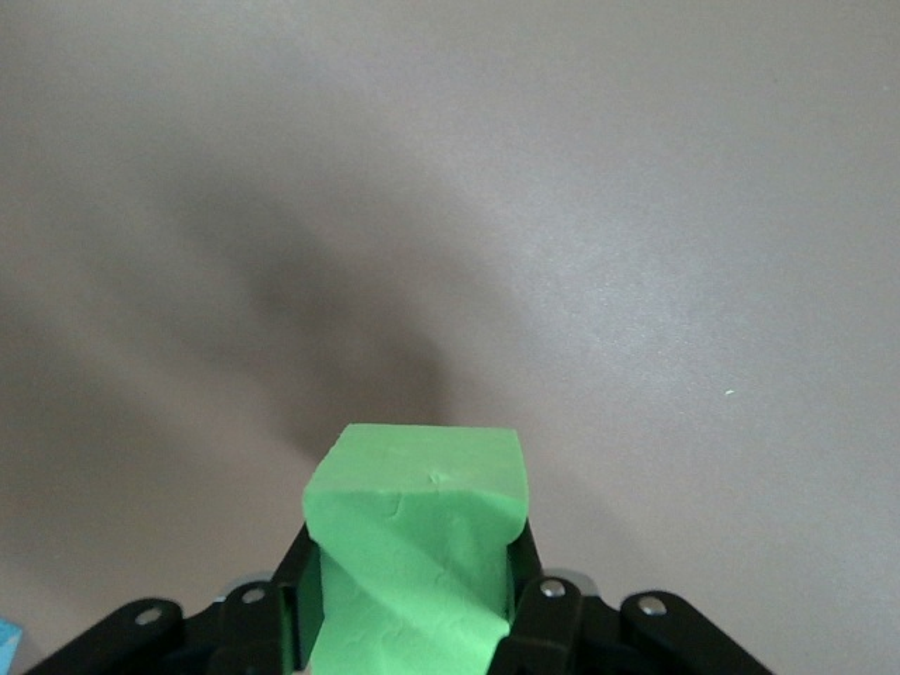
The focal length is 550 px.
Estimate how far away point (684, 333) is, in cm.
25.1
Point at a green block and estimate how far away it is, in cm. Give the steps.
Location: (416, 509)
Endpoints: (321, 549), (505, 549)
Apparent span = 505 − 321 = 184 px
Actual span ≈ 4.7 cm
Distance = focal length × actual span / apparent span = 550 × 4.7 / 184 = 14.0 cm
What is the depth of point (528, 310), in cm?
25.3
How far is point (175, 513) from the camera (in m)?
0.279
